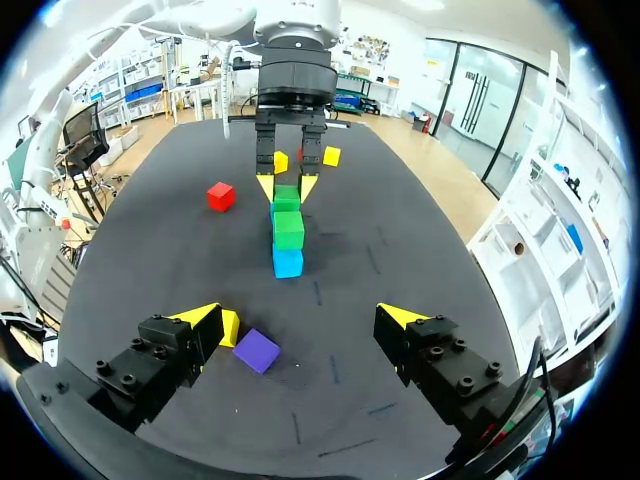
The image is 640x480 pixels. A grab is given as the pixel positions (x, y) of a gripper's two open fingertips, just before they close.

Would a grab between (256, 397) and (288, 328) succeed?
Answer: Yes

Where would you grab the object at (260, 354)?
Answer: [[234, 380], [281, 327]]

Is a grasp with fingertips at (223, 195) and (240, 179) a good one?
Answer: No

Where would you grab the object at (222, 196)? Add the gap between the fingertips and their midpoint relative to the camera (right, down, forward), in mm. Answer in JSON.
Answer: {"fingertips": [[198, 205], [246, 195]], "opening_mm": 79, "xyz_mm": [-131, -51, 308]}

